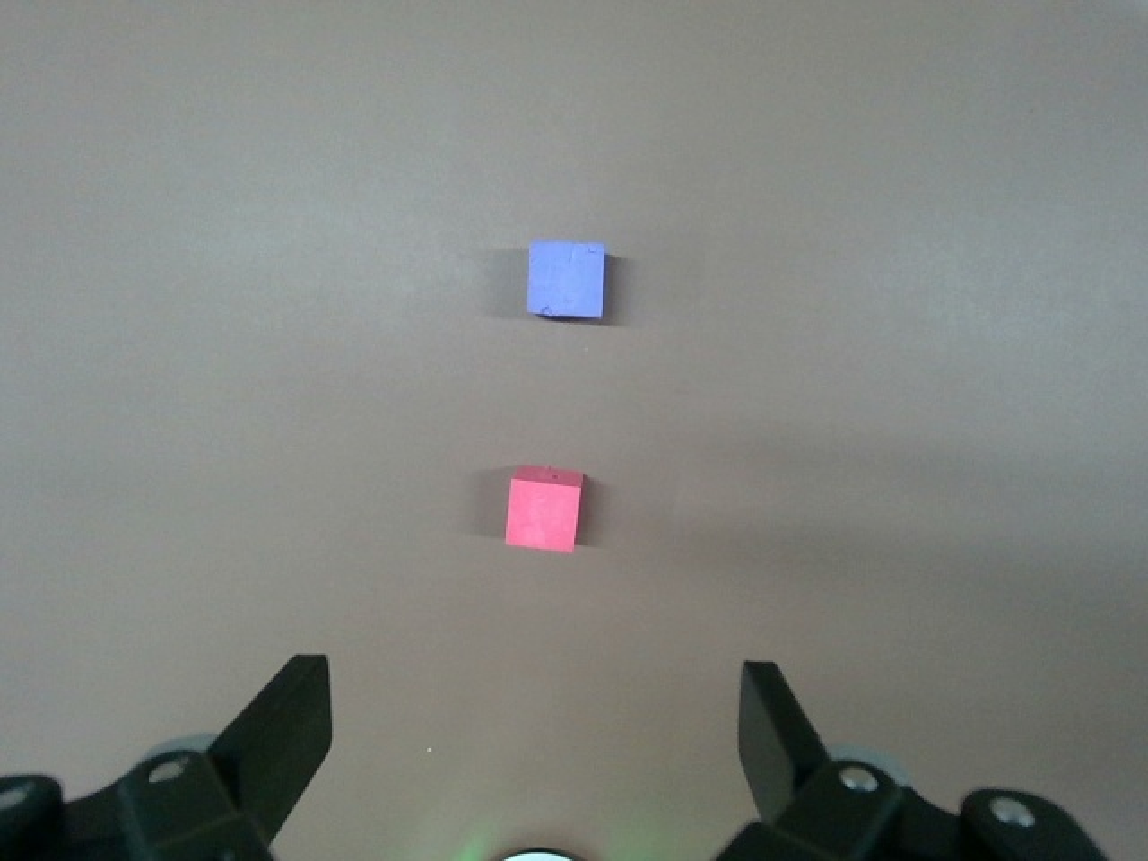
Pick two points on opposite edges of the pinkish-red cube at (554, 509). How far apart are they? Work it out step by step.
Actual size ≈ 6.2 cm
Edge pixels: (509, 504), (580, 513)
Apparent size = sqrt((580 - 509)^2 + (513 - 504)^2) = 72 px
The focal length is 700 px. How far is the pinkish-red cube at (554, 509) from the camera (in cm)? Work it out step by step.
Distance from the camera = focal length * actual size / apparent size = 700 * 6.2 / 72 = 60.3 cm
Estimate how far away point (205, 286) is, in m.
0.637
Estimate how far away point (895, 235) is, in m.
0.610
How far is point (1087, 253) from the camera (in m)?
0.606
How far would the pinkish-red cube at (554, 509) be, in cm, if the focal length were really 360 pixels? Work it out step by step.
Distance from the camera = focal length * actual size / apparent size = 360 * 6.2 / 72 = 31.0 cm
